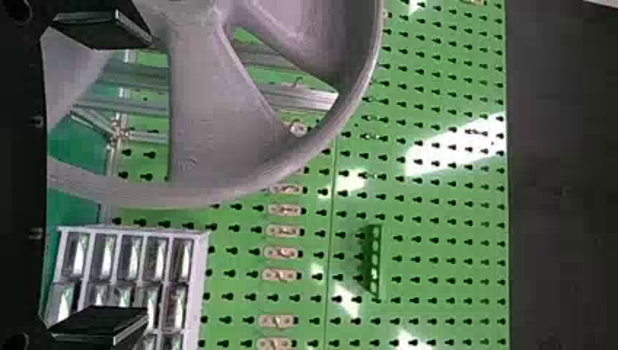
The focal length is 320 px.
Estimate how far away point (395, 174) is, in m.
0.809
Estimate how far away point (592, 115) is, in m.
1.040
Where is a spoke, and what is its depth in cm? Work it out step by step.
Position in the image: (228, 131)
Endpoints: (171, 105), (268, 104)
Apparent span = sqrt((268 - 171)**2 + (105 - 104)**2) = 97 px
Actual span ~ 6.2 cm
Distance = focal length * actual span / apparent span = 320 * 6.2 / 97 = 20.5 cm
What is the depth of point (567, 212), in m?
0.992
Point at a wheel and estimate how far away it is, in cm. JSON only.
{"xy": [236, 150], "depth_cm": 21.4}
